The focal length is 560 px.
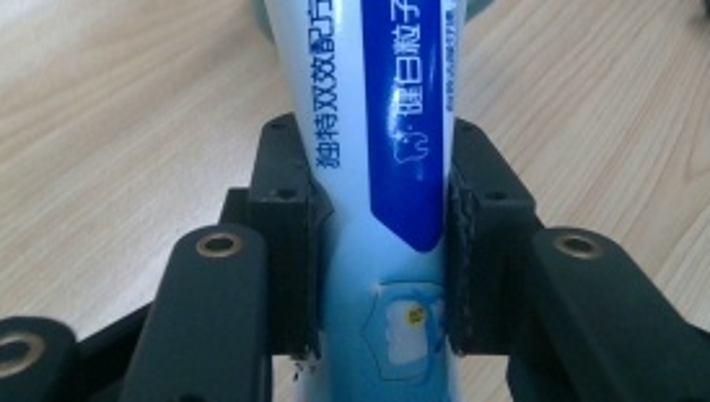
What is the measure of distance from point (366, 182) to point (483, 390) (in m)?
0.154

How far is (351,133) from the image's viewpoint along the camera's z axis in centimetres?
8.0

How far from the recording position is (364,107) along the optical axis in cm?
7.9

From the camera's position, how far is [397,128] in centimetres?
8.1

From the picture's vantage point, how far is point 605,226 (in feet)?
0.792

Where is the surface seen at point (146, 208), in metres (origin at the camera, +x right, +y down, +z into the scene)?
(-0.083, 0.003, 0.220)

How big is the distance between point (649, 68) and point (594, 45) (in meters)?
0.028

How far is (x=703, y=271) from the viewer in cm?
24.0

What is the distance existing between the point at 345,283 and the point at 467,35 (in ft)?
0.702

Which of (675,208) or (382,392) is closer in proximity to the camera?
(382,392)

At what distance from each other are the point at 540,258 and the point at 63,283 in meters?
0.188

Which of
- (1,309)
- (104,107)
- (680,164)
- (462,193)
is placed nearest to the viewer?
(462,193)

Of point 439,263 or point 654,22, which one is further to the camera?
point 654,22

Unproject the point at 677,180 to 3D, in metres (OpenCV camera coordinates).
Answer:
(0.143, -0.009, 0.255)

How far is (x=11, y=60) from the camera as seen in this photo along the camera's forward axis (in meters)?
0.236

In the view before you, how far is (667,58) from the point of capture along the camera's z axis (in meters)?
0.280

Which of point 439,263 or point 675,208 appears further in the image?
point 675,208

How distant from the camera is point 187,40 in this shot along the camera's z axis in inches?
9.85

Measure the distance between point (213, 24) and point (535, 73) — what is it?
153mm

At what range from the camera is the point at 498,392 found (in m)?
0.212

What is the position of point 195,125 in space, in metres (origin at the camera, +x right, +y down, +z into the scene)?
(-0.068, -0.032, 0.235)

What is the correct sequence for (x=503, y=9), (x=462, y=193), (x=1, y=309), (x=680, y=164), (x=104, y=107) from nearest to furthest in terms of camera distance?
(x=462, y=193)
(x=1, y=309)
(x=104, y=107)
(x=680, y=164)
(x=503, y=9)
